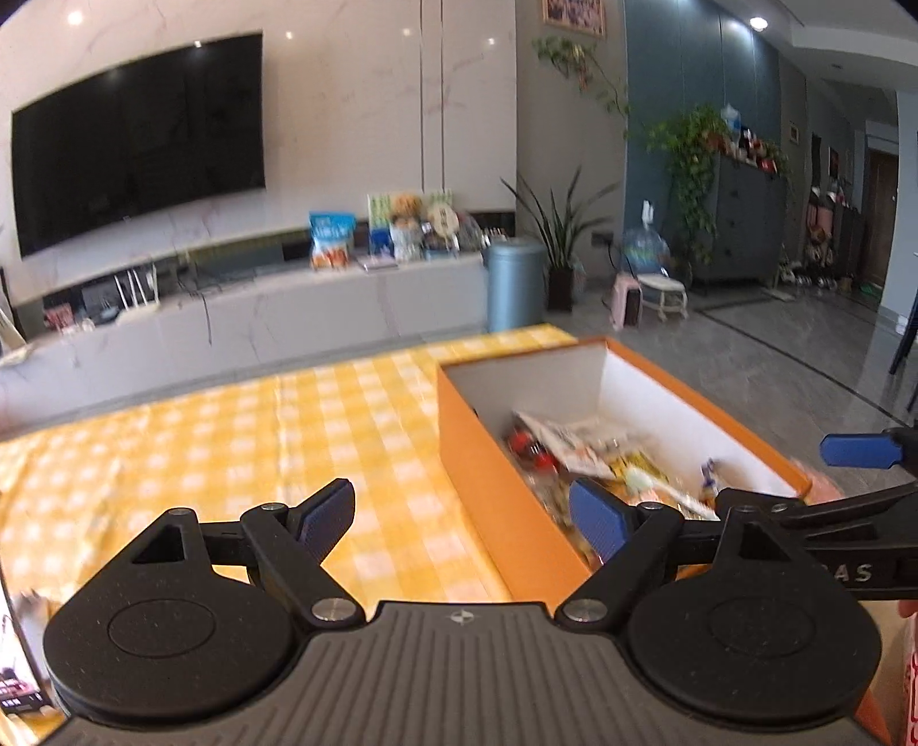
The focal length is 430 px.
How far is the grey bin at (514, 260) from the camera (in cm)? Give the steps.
Real size ≈ 22.6 cm
Opposite edges: (488, 286), (544, 283)
Size in the image = √((544 - 488)² + (286 - 283)²) = 56 px
Distance = focal length · real size / size in the image = 430 · 22.6 / 56 = 173.5 cm
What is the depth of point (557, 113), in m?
1.821
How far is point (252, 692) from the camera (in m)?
0.039
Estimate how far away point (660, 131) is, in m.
1.934
